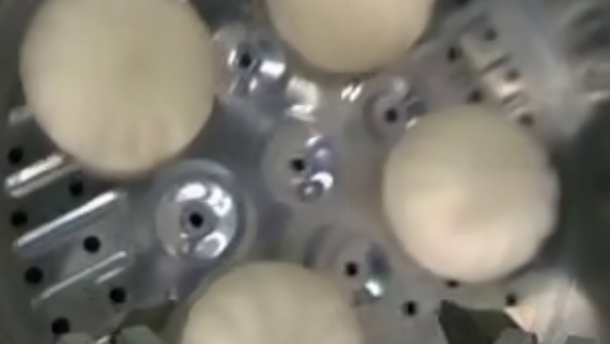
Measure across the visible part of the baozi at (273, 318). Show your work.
Actual span ≈ 6.7 cm
Opposite edges: (184, 318), (356, 318)
Apparent span = 356 - 184 = 172 px
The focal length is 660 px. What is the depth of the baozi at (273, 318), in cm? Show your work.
Depth = focal length * actual span / apparent span = 660 * 6.7 / 172 = 25.7 cm
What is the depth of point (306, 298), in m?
0.25
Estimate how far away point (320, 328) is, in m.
0.25
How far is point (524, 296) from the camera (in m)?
0.30
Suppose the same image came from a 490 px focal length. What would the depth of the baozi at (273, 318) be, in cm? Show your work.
Depth = focal length * actual span / apparent span = 490 * 6.7 / 172 = 19.1 cm
